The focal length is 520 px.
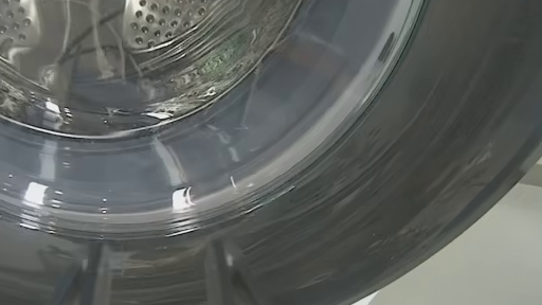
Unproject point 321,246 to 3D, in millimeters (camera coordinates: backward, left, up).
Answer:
(-362, -32, -63)

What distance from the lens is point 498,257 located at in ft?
3.91

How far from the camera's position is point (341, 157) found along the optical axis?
1.124 feet

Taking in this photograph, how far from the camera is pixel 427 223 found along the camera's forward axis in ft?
1.18

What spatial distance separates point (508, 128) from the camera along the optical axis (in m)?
0.33

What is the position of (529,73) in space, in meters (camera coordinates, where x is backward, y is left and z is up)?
(-0.316, -0.136, 0.042)

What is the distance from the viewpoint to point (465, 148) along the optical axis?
338mm

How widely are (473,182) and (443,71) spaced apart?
0.249 ft

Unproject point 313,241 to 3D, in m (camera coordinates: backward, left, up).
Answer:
(-0.361, -0.027, -0.060)

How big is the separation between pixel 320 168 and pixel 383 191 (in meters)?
0.04

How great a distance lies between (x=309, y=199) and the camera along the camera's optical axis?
1.153 feet

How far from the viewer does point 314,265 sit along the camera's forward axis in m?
0.37

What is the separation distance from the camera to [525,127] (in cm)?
33.2

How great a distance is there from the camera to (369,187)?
13.76 inches
